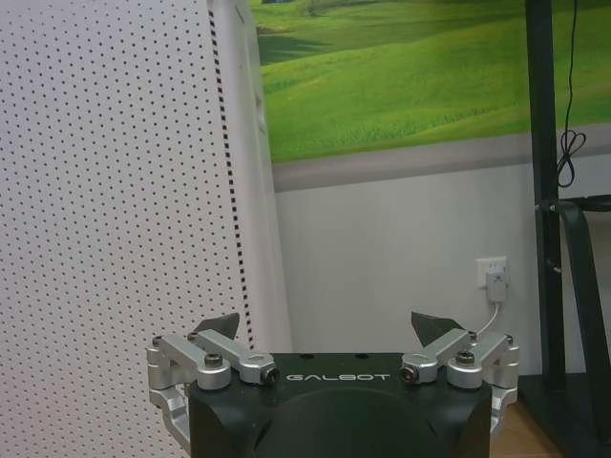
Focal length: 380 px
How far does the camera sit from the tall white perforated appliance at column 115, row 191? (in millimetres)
590 mm
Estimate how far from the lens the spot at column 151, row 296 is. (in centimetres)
60.6 cm
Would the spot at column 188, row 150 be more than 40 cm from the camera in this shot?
yep
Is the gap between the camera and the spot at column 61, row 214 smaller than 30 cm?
nope
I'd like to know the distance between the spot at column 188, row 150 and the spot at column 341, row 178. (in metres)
0.586 m
